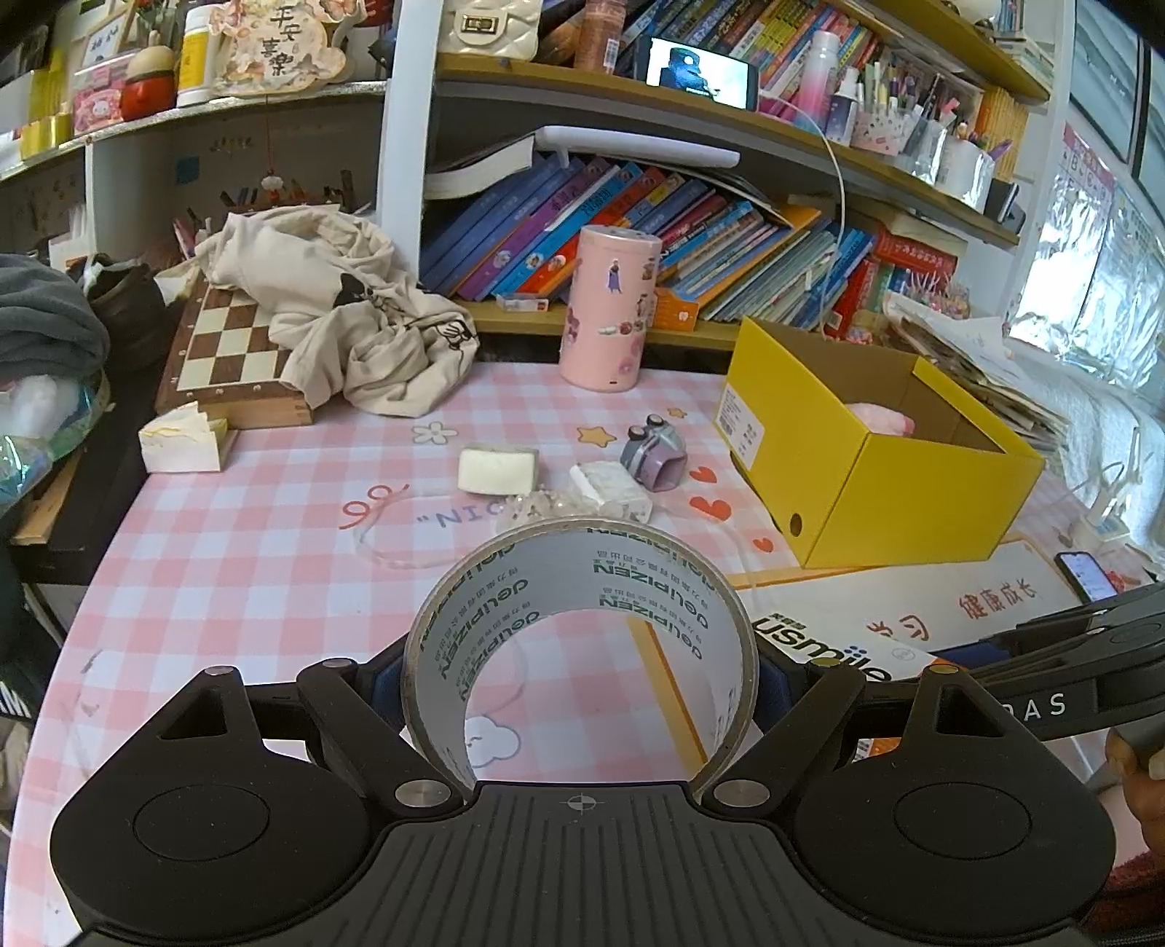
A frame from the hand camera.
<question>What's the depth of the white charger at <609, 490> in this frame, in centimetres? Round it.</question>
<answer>About 38 centimetres</answer>
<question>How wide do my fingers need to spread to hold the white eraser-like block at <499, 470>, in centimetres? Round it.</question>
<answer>About 3 centimetres</answer>
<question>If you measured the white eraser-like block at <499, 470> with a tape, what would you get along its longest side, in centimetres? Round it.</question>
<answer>About 6 centimetres</answer>
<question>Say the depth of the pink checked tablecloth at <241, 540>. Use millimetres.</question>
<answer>About 316 millimetres</answer>
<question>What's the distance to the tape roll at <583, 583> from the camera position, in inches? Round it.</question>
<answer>About 6 inches</answer>
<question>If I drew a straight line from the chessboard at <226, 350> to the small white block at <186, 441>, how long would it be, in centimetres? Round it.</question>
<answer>About 10 centimetres</answer>
